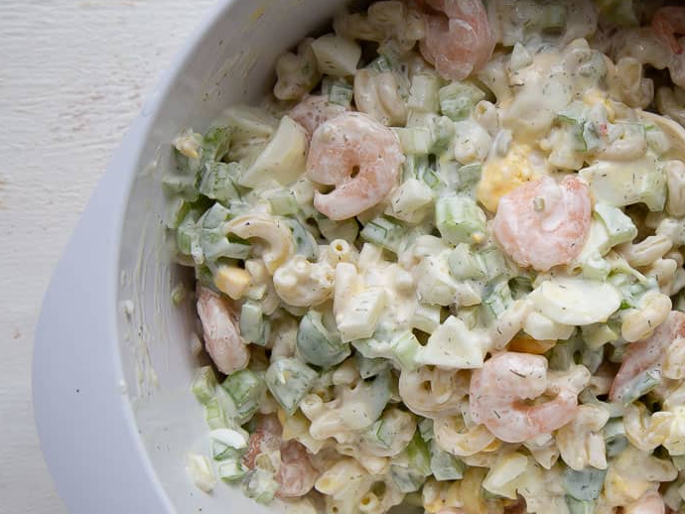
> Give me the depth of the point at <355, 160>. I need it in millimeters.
Roughly 449 mm.
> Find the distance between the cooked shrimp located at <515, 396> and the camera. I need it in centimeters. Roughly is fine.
The camera is 44 cm from the cooked shrimp located at <515, 396>.
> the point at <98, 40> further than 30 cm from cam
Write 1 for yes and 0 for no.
1
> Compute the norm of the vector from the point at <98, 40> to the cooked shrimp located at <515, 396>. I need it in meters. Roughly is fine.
Close to 0.21 m.
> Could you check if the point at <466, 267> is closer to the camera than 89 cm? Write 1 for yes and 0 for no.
1
